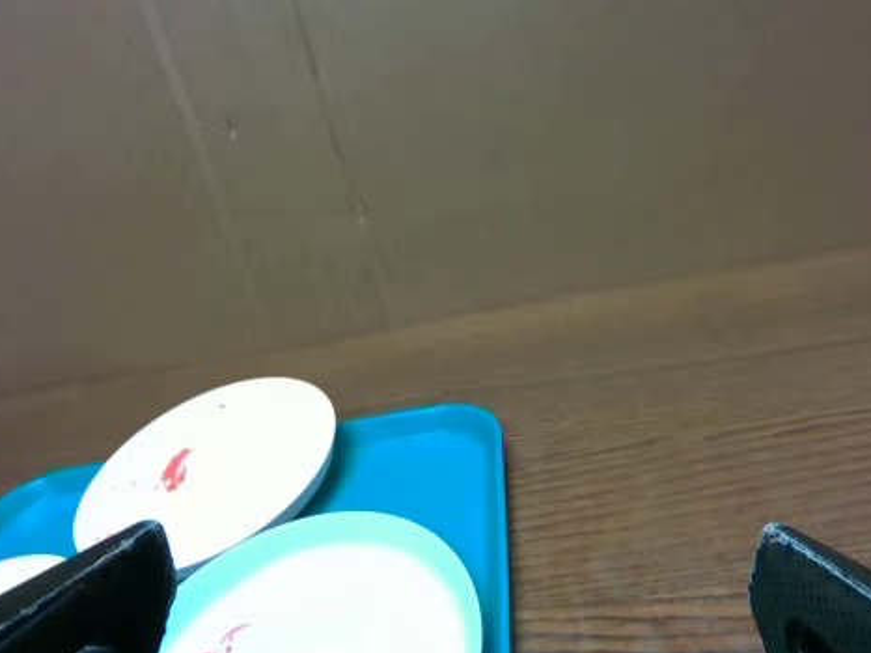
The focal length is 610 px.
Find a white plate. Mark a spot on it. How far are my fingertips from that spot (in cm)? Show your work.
Where the fingertips would meet: pixel (457, 556), depth ≈ 9.5 cm
White plate: pixel (217, 472), depth ≈ 45.0 cm
Forward = object depth - fingertip depth = 45.0 - 9.5 = 35.5 cm
Right of the fingertips ≈ -18.0 cm
Down from the fingertips ≈ 6.9 cm
Straight-line distance = sqrt(forward^2 + right^2 + down^2) = sqrt(35.5^2 + (-18.0)^2 + 6.9^2) = 40.4 cm
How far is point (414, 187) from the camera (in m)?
0.58
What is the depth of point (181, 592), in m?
0.33
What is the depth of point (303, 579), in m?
0.34
